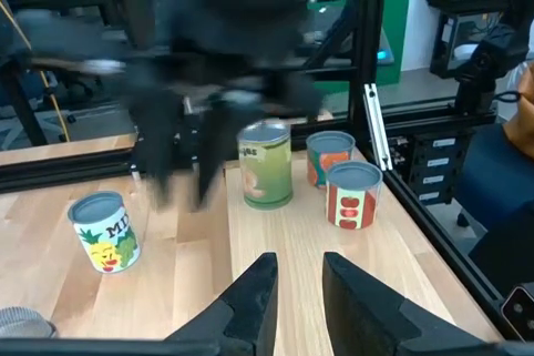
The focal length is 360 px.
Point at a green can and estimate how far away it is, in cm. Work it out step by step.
Position in the image: (265, 136)
Opposite edges: (240, 166), (290, 163)
Span in the image = sqrt((290 - 240)**2 + (166 - 163)**2) = 50 px
True span ~ 6.1 cm
Depth = focal length * true span / span in the image = 360 * 6.1 / 50 = 43.9 cm
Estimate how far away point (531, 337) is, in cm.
32.6
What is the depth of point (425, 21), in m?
3.06
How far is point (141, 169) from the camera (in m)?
0.63
